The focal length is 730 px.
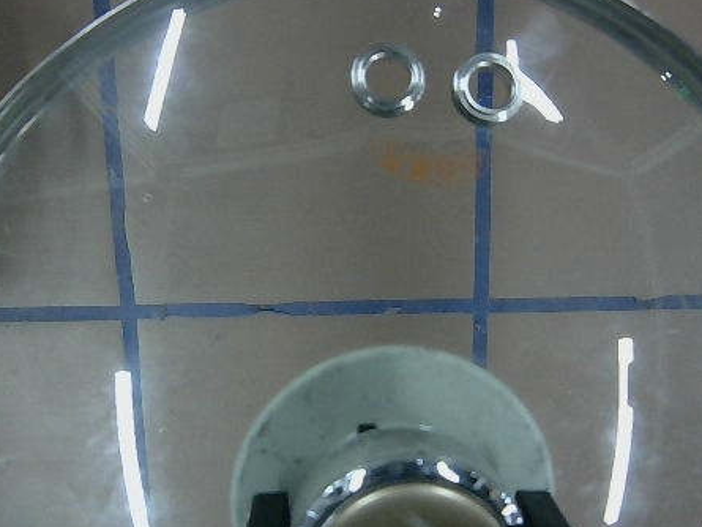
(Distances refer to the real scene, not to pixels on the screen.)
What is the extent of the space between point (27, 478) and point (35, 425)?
0.111 feet

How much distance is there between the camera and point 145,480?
0.49m

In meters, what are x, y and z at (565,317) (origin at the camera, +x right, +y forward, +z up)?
(0.144, 0.494, -0.037)

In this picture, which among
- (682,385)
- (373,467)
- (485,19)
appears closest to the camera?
(373,467)

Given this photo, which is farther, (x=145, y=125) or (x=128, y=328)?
(x=128, y=328)

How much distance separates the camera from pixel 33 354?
0.47m

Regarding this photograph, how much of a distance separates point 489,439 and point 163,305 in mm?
369

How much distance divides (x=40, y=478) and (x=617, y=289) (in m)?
0.40

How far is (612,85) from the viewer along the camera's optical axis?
0.44 meters

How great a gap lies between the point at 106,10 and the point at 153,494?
315mm

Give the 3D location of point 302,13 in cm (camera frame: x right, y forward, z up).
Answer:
(-2.9, 43.2, 14.7)

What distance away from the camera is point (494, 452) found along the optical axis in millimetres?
152

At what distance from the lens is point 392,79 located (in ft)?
1.46

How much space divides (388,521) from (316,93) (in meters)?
0.35

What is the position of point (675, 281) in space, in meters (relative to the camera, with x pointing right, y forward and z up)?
(0.209, 0.473, -0.012)

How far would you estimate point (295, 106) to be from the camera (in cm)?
45.0

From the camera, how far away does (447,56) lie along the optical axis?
0.44 metres

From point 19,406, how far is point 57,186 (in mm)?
143

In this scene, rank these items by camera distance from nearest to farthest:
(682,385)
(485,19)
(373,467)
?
(373,467) < (485,19) < (682,385)

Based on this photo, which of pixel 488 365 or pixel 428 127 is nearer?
pixel 428 127

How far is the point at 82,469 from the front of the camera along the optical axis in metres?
0.48

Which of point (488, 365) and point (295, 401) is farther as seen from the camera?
point (488, 365)

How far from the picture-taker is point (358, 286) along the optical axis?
0.49 m
